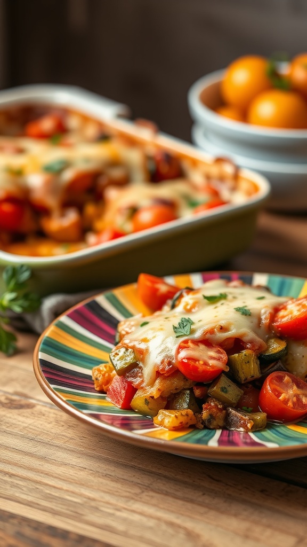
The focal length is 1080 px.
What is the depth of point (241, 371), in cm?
73.3
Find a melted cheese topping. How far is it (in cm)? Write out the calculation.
Location: (204, 322)
Endpoints: (121, 343), (288, 299)
Size in the image = √((288 - 121)² + (343 - 299)²) = 173 px
Physical size ≈ 12.1 cm
Depth = focal length × physical size / size in the image = 1080 × 12.1 / 173 = 75.5 cm
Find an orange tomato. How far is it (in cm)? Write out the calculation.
Location: (244, 81)
Endpoints: (227, 104), (263, 57)
Size in the image = √((263 - 227)² + (104 - 57)²) = 59 px
Physical size ≈ 6.6 cm
Depth = focal length × physical size / size in the image = 1080 × 6.6 / 59 = 120.8 cm
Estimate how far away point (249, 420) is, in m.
0.723
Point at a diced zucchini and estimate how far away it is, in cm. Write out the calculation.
Location: (175, 419)
Endpoints: (153, 419), (195, 418)
Size in the image = √((195 - 153)² + (419 - 418)²) = 42 px
Physical size ≈ 2.8 cm
Depth = focal length × physical size / size in the image = 1080 × 2.8 / 42 = 72.0 cm
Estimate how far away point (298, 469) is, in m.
0.745
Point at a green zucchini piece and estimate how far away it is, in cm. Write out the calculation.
Location: (244, 420)
Endpoints: (225, 419), (266, 422)
Size in the image = √((266 - 225)² + (422 - 419)²) = 41 px
Physical size ≈ 2.7 cm
Depth = focal length × physical size / size in the image = 1080 × 2.7 / 41 = 71.1 cm
